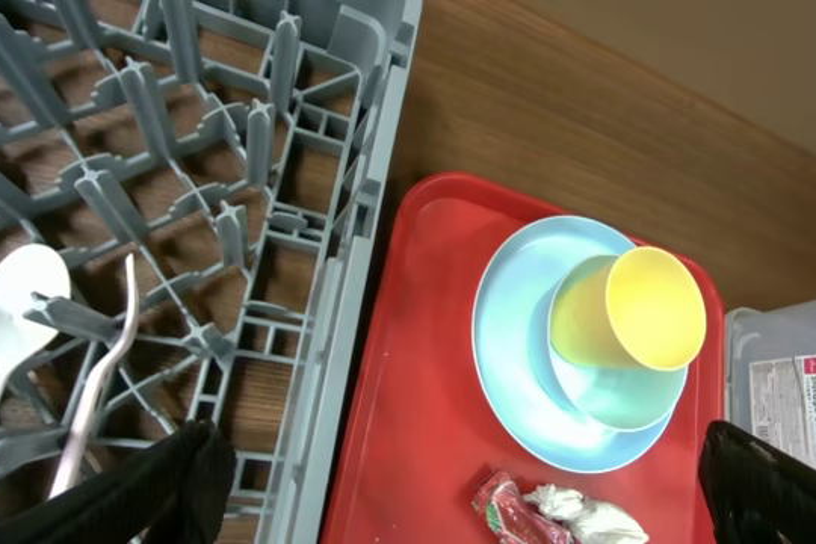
**Question:** Can you tell me the distance from the gripper's fingers to the white spoon at (30, 272)? Use mm. Just the number.
**Answer:** 237

**Question:** Can you tell me the distance from the gripper's fingers to the crinkled red wrapper? Use mm. Just the number.
**Answer:** 248

**Question:** Can you tell me the distance from the gripper's fingers to the white sticker at (786, 378)? Use mm. Just the number.
**Answer:** 374

